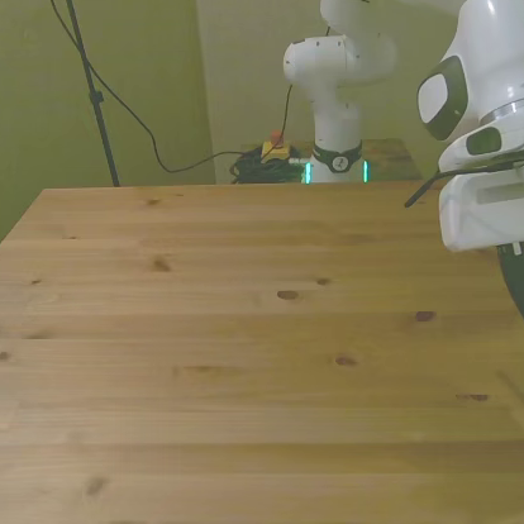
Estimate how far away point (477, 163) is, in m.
0.462
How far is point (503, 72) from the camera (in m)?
0.471
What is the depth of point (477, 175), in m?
0.464
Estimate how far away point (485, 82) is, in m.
0.487
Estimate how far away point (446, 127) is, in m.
0.556
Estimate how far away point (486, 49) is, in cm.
48.1
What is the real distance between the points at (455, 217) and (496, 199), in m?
0.043
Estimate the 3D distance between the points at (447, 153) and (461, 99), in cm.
7.7
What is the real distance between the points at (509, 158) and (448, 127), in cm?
10.8
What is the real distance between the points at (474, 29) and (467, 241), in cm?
21.1
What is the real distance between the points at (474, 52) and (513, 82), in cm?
5.4
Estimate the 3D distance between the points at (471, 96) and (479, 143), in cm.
8.0
